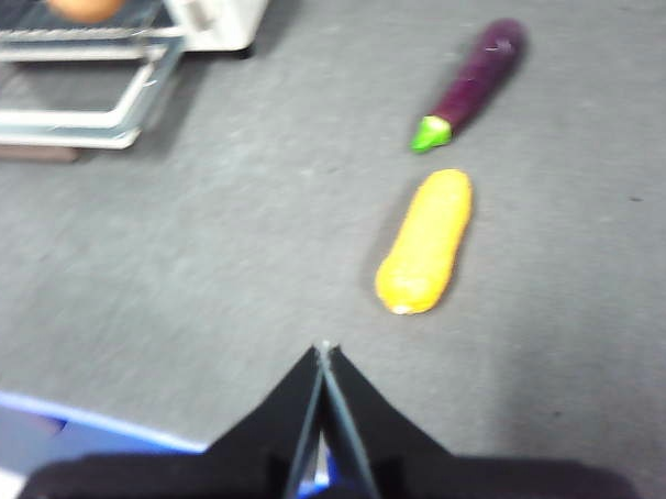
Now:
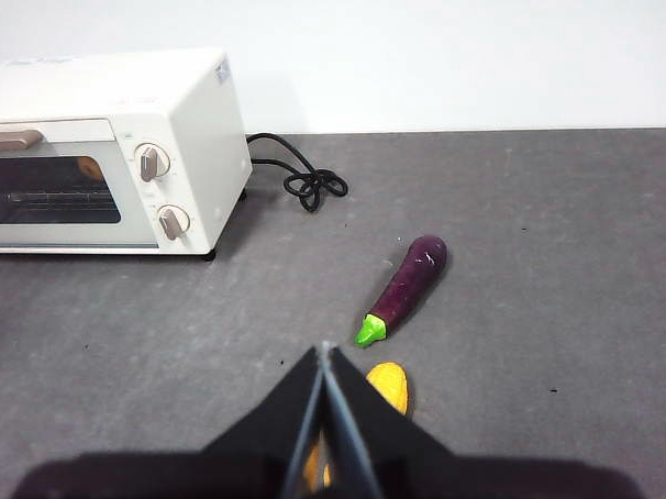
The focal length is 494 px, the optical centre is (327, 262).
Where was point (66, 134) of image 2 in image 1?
out of view
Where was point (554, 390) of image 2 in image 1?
[637, 199]
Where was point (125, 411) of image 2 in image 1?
[175, 218]
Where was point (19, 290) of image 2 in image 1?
[50, 95]
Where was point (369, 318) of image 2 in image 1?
[429, 121]
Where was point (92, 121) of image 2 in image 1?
out of view
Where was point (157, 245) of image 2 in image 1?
[185, 39]
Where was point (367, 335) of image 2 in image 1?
[426, 141]
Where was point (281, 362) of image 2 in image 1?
[330, 171]
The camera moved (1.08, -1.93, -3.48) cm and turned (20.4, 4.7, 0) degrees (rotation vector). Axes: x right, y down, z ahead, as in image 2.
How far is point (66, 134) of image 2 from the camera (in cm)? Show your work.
Same point in image 1: out of view, so can't triangulate
Depth ~ 50.8 cm
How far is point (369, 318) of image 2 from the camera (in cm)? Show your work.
Same point in image 1: (429, 121)
Lens distortion: small
With the camera's turn undone = (429, 121) rotated by (-20.4, -4.7, 0) degrees = (384, 301)
Parallax in y = 301 - 318 = -17 px
Pixels from centre = 301 - 262 = 39 px
Depth = (focal length * move down - pixels from centre * move ahead) / parallax = (494 * (-1.93) - 39 * (-3.48)) / (-17) = (-953.42 - (-135.72)) / (-17) = -817.7 / (-17) = 48.1 cm
